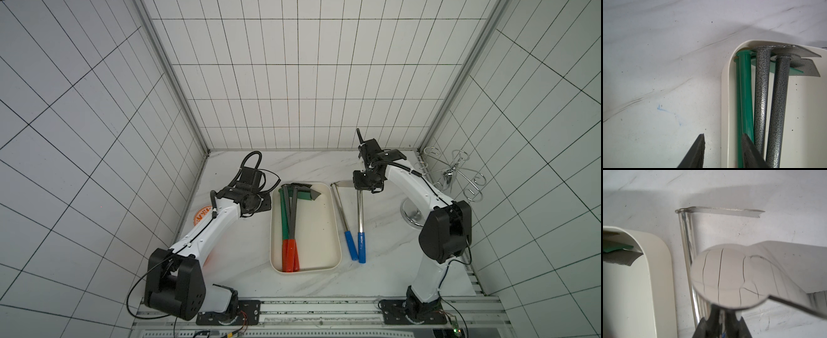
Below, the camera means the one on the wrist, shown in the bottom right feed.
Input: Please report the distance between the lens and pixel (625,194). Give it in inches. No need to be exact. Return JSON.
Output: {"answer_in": 10}
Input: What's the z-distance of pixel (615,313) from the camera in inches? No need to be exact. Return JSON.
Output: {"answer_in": 11}
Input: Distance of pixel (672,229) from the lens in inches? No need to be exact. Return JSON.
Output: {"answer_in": 9}
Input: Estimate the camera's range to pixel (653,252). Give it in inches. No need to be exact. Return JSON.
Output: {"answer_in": 7}
